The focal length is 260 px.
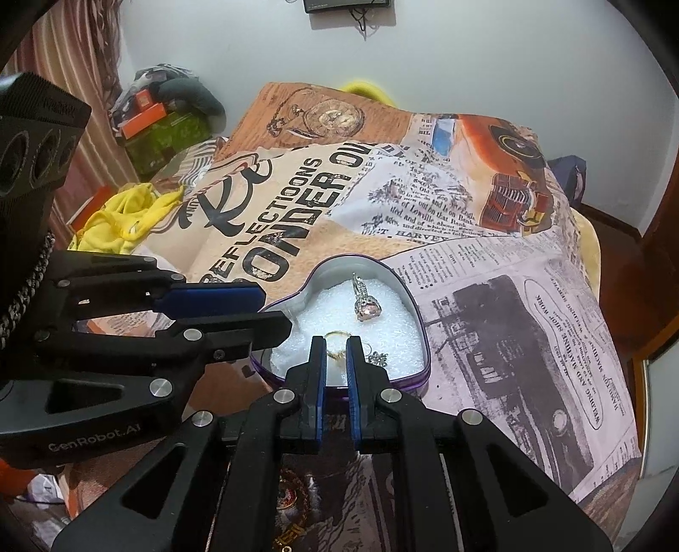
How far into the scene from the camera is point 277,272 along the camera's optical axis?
0.223 m

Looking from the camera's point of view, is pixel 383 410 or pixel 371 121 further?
pixel 371 121

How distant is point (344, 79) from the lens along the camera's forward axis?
3.460ft

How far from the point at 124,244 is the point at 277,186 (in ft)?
1.453

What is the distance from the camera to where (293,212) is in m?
0.264

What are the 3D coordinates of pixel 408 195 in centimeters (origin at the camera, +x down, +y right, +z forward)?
(-9.1, 8.3, 26.1)

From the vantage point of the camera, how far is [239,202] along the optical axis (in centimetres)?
28.3

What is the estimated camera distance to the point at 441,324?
16.4 cm

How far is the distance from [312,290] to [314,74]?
1414 millimetres

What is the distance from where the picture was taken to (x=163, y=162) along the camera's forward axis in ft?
3.435

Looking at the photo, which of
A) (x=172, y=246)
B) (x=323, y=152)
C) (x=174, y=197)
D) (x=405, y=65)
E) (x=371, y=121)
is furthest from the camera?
(x=405, y=65)

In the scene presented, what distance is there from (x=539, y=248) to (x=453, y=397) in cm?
19.1

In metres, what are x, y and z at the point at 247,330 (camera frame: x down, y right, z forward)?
(0.021, -0.034, 0.104)

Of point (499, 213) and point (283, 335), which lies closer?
point (283, 335)

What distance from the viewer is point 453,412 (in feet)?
0.397

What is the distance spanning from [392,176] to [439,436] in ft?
0.906

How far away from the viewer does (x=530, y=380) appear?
0.395 ft

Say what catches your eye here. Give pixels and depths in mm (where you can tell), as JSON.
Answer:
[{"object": "thin gold ring", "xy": [336, 342]}, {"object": "pink stone", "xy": [366, 304], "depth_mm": 159}, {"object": "newspaper-print cloth", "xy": [509, 276], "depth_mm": 177}, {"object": "heart-shaped tin", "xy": [418, 323], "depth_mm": 133}]
